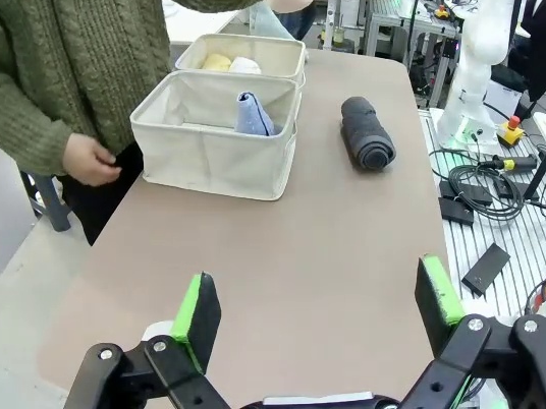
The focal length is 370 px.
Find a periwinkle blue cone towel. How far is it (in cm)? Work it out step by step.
Location: (253, 121)
Edge pixels: (254, 133), (257, 101)
Span in the image = √((257 - 254)² + (133 - 101)²) = 32 px
True span ≈ 5.4 cm
Depth = focal length · true span / span in the image = 370 · 5.4 / 32 = 62.4 cm
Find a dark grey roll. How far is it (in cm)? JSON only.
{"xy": [371, 147], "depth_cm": 70.1}
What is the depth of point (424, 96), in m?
2.696
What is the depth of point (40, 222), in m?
1.669
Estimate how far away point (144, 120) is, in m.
0.662
